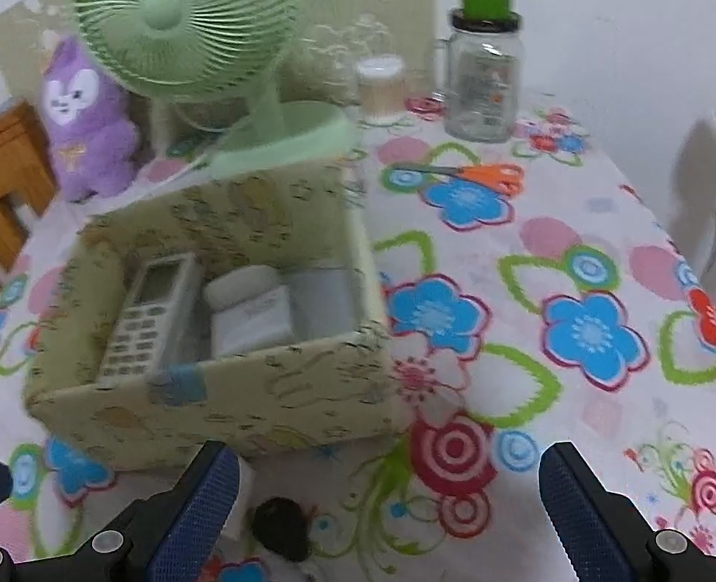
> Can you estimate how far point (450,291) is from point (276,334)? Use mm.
131 mm
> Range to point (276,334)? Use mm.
270 mm
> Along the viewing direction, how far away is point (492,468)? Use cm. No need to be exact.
23 cm
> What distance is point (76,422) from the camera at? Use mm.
196 mm
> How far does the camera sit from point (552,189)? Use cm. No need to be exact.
39 cm
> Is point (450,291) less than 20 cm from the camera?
no
